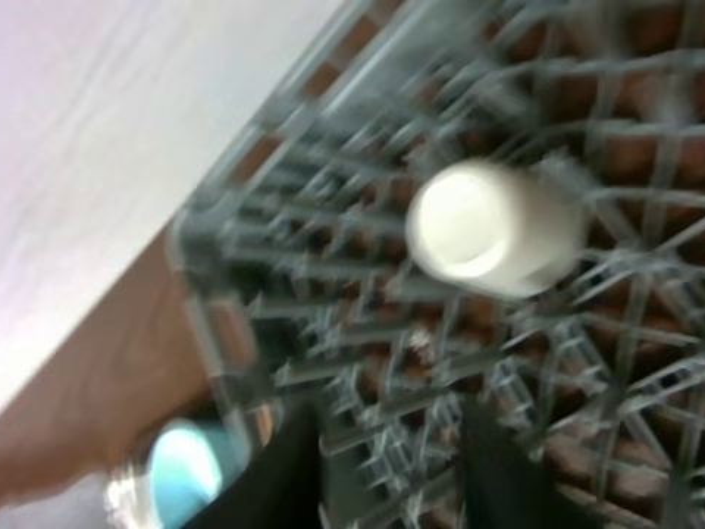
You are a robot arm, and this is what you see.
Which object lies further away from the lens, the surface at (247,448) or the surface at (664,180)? surface at (247,448)
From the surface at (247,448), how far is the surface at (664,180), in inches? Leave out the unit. 12.2
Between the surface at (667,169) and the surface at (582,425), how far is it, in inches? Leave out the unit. 6.1
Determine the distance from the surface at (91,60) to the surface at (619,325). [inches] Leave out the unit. 16.2
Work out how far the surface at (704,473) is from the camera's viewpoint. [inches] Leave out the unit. 9.3
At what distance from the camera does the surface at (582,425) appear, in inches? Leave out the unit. 10.8
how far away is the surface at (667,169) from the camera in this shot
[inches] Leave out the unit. 9.8
